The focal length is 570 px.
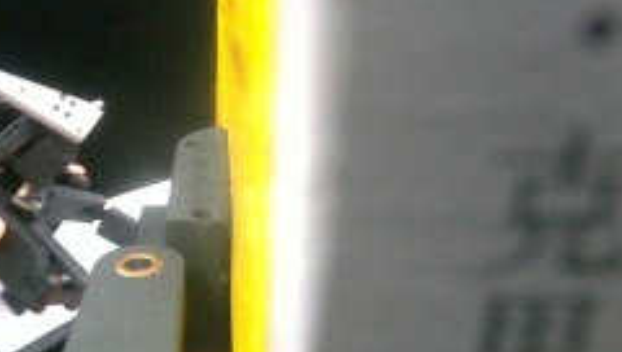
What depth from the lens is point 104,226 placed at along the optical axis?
370 mm

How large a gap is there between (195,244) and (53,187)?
0.28 metres

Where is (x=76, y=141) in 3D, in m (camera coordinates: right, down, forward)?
(-0.125, -0.018, 0.284)

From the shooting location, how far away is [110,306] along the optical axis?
0.07m

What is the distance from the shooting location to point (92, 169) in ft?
3.88

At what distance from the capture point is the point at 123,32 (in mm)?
1134

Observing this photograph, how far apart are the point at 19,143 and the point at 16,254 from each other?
58 millimetres

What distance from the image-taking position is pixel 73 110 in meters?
0.29

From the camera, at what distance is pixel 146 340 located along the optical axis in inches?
2.56

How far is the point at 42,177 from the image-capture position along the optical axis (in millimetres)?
290

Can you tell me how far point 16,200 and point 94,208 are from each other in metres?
0.08

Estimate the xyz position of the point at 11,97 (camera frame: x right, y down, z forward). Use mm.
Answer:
(-152, -40, 265)

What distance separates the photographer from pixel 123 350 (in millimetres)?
63

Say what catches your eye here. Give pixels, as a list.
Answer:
- yellow cover (247, 19)
